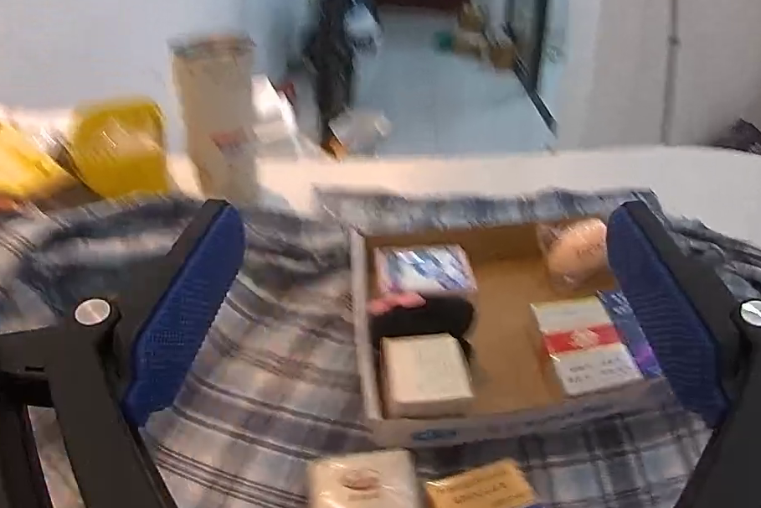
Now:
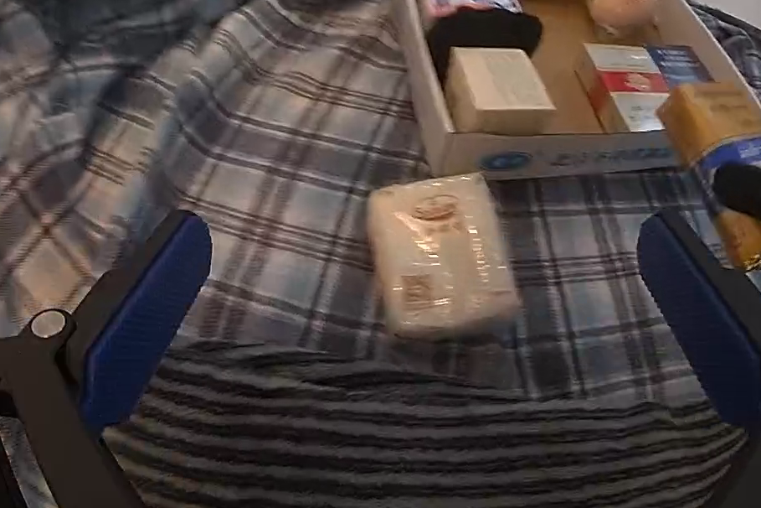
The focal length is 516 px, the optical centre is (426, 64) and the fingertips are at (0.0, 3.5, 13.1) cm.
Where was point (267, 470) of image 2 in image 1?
out of view
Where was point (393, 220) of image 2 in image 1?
[326, 486]
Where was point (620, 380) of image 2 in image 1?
out of view
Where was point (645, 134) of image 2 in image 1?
[579, 397]
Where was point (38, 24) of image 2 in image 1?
[41, 299]
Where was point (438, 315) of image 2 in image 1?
out of view
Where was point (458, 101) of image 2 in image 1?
[386, 390]
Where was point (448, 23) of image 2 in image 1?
[379, 319]
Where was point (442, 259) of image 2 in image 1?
out of view
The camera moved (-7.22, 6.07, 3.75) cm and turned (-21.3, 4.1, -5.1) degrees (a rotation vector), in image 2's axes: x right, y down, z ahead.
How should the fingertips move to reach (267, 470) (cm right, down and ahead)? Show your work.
Same point in image 1: out of view, so can't triangulate
Depth ≈ 11.9 cm
Right of the camera ≈ -5.0 cm
Down from the camera ≈ 12.8 cm
From the fingertips = (right, down, depth) - fingertips = (-5.0, 12.8, 11.9) - (0.0, 3.5, 13.1) = (-5.0, 9.3, -1.2) cm
Between the fingers? no
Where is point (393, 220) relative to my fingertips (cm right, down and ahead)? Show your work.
Same point in image 1: (326, 486)
Lens distortion: too large to triangulate
Depth ≈ 22.8 cm
Right of the camera ≈ -1.5 cm
Down from the camera ≈ 7.1 cm
From the fingertips = (right, down, depth) - fingertips = (-1.5, 7.1, 22.8) - (0.0, 3.5, 13.1) = (-1.5, 3.6, 9.7) cm
Between the fingers? no
